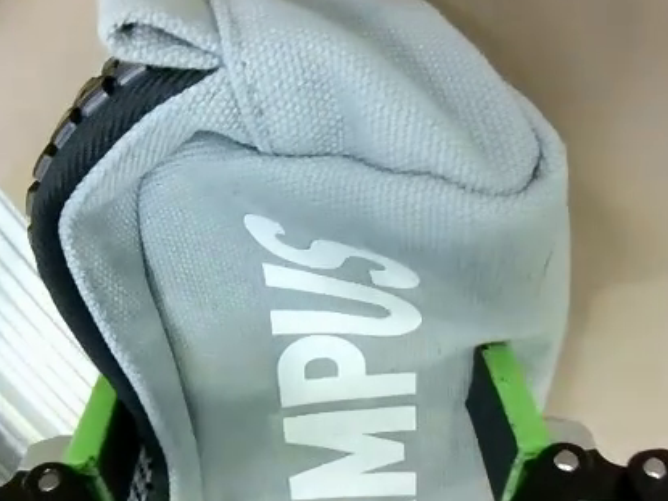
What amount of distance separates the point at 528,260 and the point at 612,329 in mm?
62

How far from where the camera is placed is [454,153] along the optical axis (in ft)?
0.32

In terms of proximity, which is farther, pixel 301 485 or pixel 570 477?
pixel 301 485

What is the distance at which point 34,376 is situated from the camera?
51.6 centimetres

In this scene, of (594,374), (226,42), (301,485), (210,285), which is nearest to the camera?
(226,42)

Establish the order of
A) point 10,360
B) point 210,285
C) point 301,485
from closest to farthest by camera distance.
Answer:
point 210,285 → point 301,485 → point 10,360

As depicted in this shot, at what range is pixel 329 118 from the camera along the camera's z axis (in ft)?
0.31

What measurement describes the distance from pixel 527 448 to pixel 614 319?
6.8cm

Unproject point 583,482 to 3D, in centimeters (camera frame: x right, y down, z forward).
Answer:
(4.5, 4.2, 9.4)

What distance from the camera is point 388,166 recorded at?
0.10m

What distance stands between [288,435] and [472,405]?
0.141ft

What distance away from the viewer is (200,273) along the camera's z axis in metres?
0.11

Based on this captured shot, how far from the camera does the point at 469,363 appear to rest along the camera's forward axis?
0.429 feet

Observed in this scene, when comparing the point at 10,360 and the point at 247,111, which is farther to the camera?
the point at 10,360

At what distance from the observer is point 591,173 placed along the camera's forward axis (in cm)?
13.6

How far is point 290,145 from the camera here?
0.318 ft

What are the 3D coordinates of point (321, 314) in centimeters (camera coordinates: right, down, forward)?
(-0.2, 1.3, 11.6)

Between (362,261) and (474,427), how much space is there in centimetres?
5.1

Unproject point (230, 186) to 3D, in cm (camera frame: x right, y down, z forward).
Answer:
(-1.8, -1.1, 10.0)

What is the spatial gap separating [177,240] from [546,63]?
9.0 centimetres

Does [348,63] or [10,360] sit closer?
[348,63]

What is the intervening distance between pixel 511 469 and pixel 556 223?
0.163 feet

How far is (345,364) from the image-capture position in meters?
0.12
